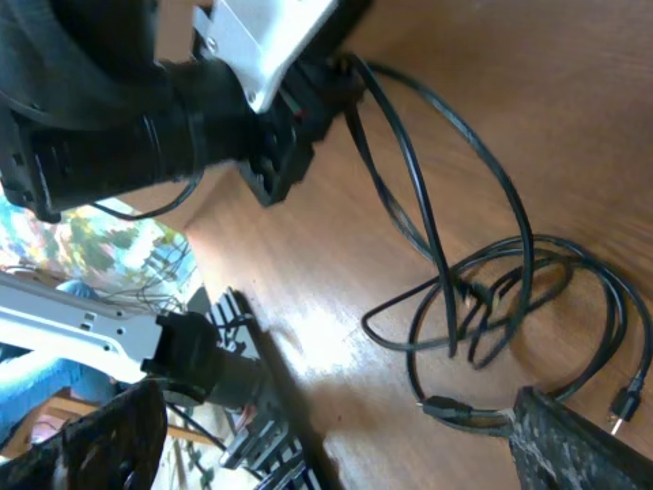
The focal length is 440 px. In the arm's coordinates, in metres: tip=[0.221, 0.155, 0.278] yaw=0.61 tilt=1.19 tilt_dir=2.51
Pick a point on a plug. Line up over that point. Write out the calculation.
Plug: at (441, 407)
Where the gripper would land: below the picture
Error right in the picture ≈ -0.124 m
Error up in the picture ≈ 0.090 m
Picture right, in the arm's axes = (cos(yaw), sin(yaw)) = (cos(0.61), sin(0.61)) = (0.820, 0.573)
Picture up, in the arm's axes = (-sin(yaw), cos(yaw)) = (-0.573, 0.820)
Move = error right × picture right + error up × picture up = -0.124 × (0.820, 0.573) + 0.090 × (-0.573, 0.820) = (-0.153, 0.003) m
Goal = tip + move = (0.221, 0.155) + (-0.153, 0.003) = (0.068, 0.158) m
Distance to move = √((-0.153)² + 0.003²) = 0.153 m
Already lined up (within 0.02 m)? 0.153 ≥ 0.02, so no
